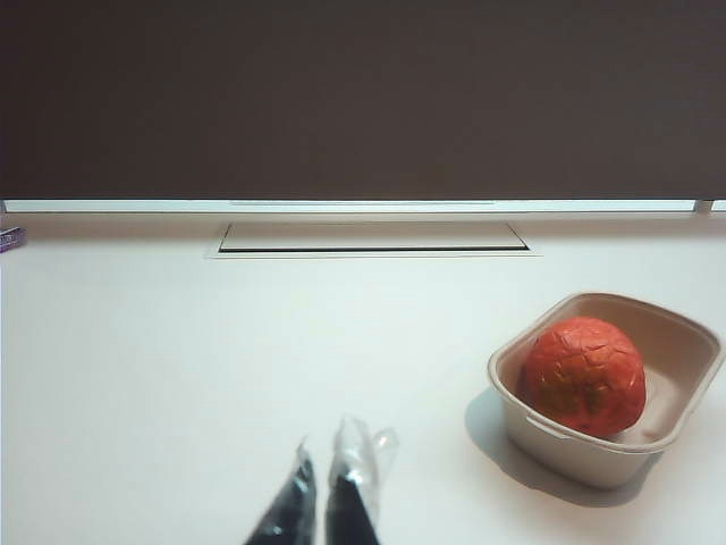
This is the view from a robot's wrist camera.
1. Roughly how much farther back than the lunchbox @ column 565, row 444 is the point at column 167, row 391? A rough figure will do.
0.09 m.
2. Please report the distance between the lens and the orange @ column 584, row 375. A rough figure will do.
0.31 m.
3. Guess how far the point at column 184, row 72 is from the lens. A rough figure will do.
0.63 m.
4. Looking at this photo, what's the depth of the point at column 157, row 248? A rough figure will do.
0.61 m.
